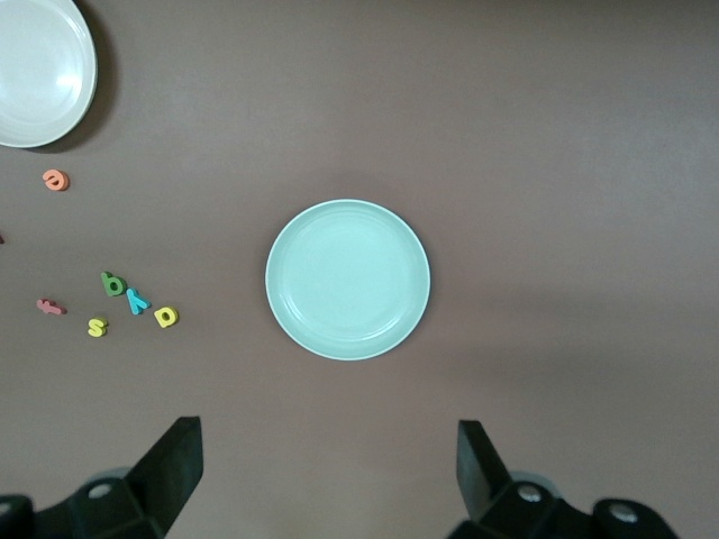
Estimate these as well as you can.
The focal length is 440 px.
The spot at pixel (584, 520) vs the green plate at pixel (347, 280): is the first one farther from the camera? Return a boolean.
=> false
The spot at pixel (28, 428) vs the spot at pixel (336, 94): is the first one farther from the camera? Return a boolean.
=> true
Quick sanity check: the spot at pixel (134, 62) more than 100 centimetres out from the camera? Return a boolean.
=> false
